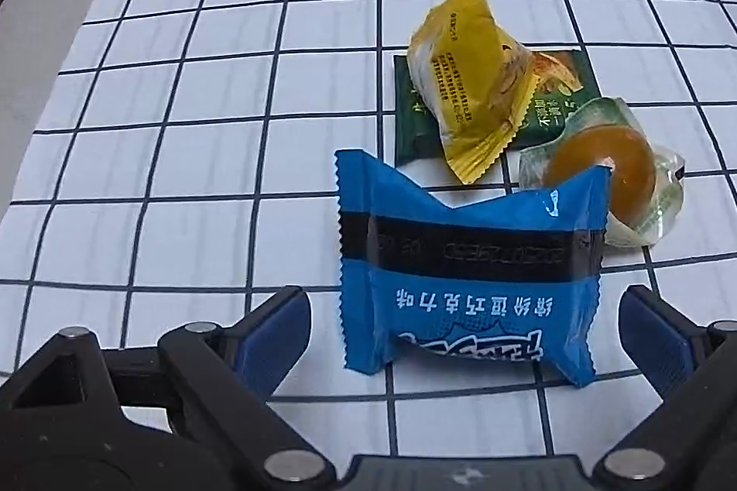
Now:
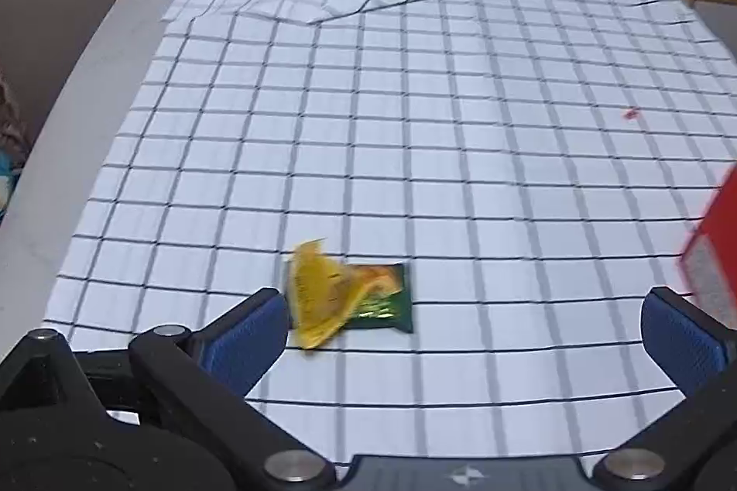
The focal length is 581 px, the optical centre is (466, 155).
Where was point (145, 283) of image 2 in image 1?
[164, 120]
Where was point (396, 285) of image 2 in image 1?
[575, 80]
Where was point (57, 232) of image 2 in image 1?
[39, 74]
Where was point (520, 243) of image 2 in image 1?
[719, 28]
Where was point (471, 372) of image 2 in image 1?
[707, 204]
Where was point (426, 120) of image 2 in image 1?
out of view
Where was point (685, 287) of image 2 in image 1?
out of view
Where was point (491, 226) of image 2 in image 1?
[672, 6]
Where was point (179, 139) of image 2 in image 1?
out of view
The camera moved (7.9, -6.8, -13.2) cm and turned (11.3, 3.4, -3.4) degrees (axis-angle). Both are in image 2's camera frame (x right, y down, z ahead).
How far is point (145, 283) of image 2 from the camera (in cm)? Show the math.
Match in image 1: (164, 120)
Lens distortion: too large to triangulate
Estimated depth ≈ 35.0 cm
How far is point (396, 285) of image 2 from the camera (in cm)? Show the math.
Match in image 1: (575, 80)
Lens distortion: small
Corrected for the turn = (575, 80) rotated by (-11.3, -3.4, 3.4) degrees = (540, 201)
Disparity in x = 540 - 396 = 144 px
Pixels from centre = 540 - 466 = 74 px
Depth = (focal length · move right - pixels from centre · move ahead) / disparity = (581 · 7.9 - 74 · (-13.2)) / 144 = (4589.9 - (-976.8)) / 144 = 5566.7 / 144 = 38.7 cm
